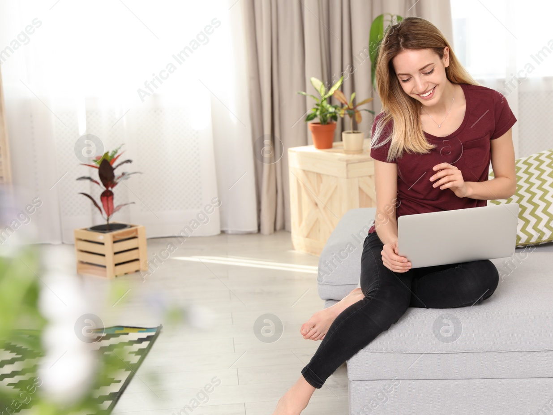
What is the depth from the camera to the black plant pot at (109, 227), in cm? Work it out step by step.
Edge pixels: (90, 230), (130, 224)
Real span across the view ≈ 19.0 cm
Span in pixels = √((130 − 90)² + (230 − 224)²) = 40 px
Focal length ≈ 690 px
Distance from the camera = focal length × real span / span in pixels = 690 × 19.0 / 40 = 327.8 cm
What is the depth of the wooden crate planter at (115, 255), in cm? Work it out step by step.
Edge pixels: (75, 251), (146, 251)
Real span across the view ≈ 32.8 cm
Span in pixels = 146 − 75 = 71 px
Distance from the camera = focal length × real span / span in pixels = 690 × 32.8 / 71 = 318.8 cm
